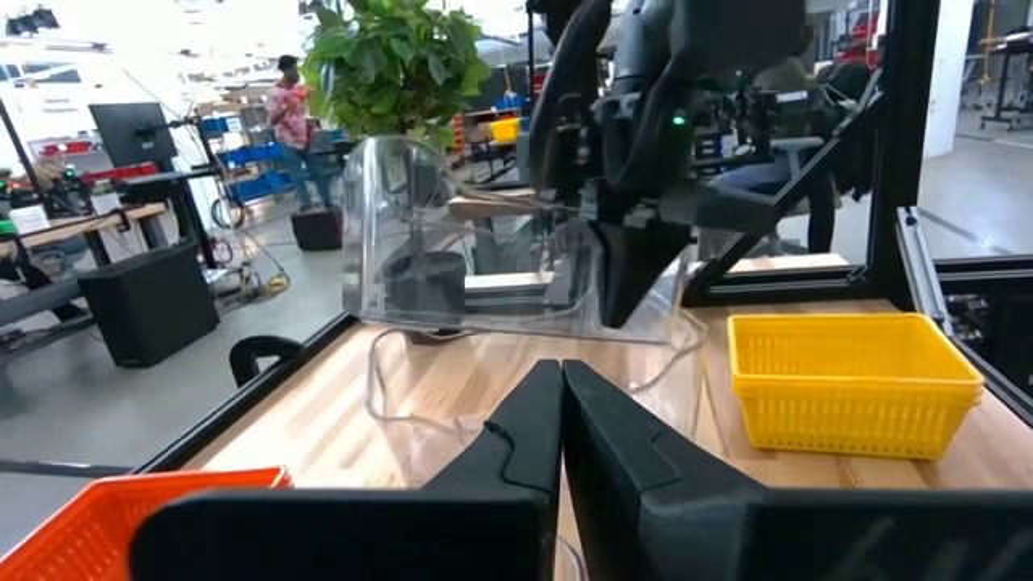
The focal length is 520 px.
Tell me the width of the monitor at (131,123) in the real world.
About 20.2in, judging by the image.
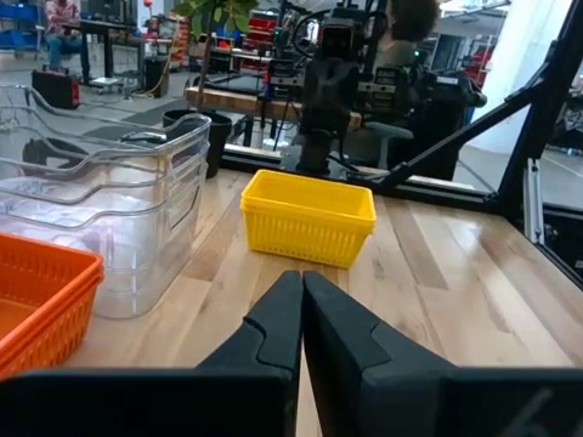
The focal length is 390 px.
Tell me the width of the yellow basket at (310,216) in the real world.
About 6.0in, judging by the image.
